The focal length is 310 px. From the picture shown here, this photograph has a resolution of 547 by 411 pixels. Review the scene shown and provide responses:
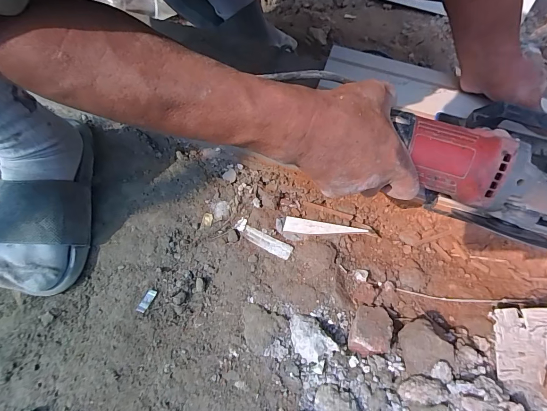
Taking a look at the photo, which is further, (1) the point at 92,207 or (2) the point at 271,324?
(1) the point at 92,207

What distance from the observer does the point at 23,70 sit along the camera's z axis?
0.19m

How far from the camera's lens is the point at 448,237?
0.42m

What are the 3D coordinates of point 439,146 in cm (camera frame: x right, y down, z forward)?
(14.4, -5.1, 26.4)

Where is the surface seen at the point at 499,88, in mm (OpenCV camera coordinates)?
(266, -137, 359)

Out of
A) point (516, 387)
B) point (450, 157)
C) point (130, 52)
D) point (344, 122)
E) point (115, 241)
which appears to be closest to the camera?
point (130, 52)

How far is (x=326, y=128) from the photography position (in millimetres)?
227

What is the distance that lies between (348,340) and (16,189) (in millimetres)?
416

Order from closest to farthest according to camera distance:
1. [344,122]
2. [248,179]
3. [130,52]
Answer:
[130,52], [344,122], [248,179]

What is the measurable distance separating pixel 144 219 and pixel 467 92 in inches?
18.48

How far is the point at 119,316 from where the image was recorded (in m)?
0.36

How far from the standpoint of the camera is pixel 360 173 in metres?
0.25

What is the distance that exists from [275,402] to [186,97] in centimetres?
30.6

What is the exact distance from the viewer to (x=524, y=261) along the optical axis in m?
0.41

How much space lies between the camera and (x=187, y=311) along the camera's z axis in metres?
0.38

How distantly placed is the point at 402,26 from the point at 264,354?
0.71 metres

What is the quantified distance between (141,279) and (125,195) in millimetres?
132

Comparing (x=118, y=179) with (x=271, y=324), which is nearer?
(x=271, y=324)

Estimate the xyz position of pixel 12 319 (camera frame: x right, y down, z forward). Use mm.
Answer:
(-305, 134, 362)

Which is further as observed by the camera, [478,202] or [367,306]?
[367,306]

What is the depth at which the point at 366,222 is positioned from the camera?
1.433ft

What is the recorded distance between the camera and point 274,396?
317 millimetres

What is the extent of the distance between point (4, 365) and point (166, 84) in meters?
0.37
